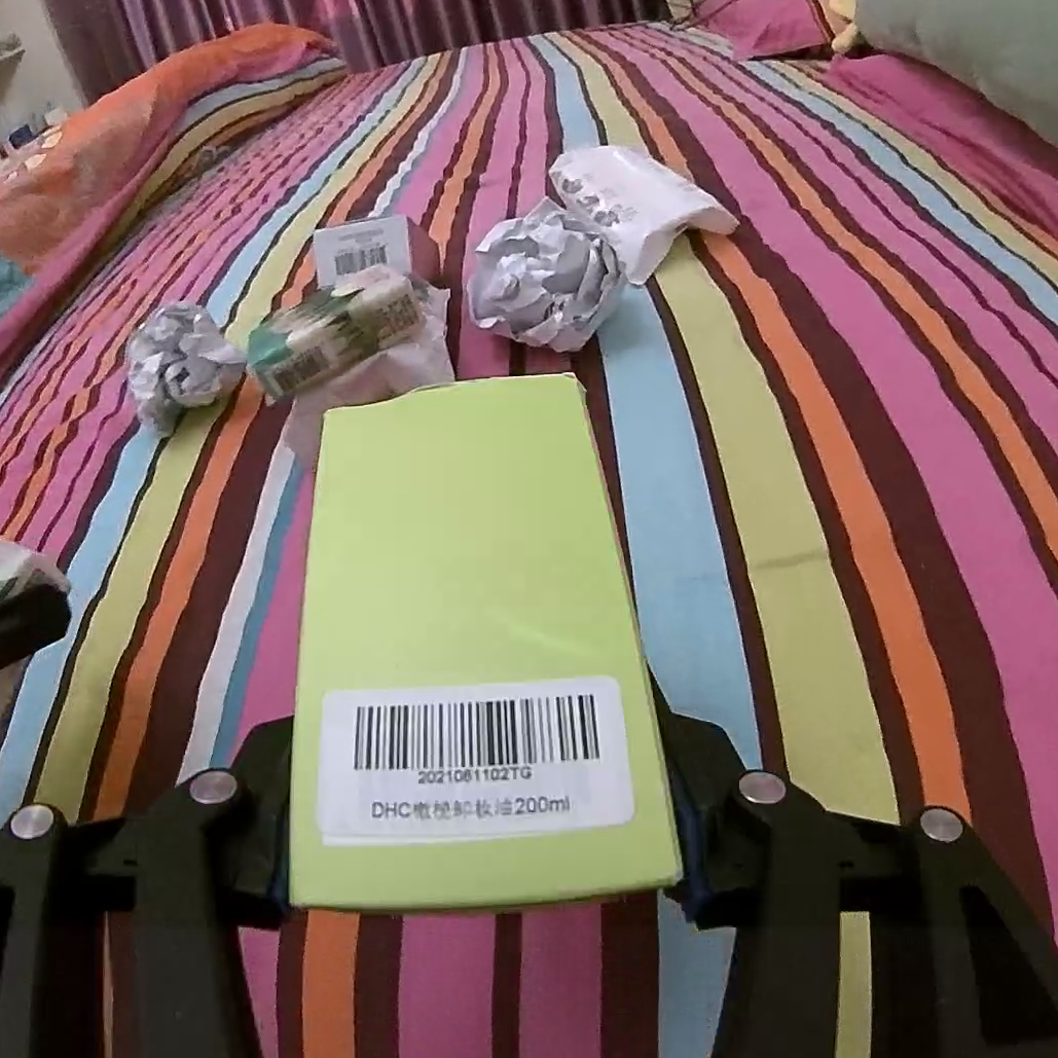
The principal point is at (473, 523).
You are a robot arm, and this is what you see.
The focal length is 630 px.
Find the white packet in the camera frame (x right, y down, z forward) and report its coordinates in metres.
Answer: (0.074, -0.167, 0.309)
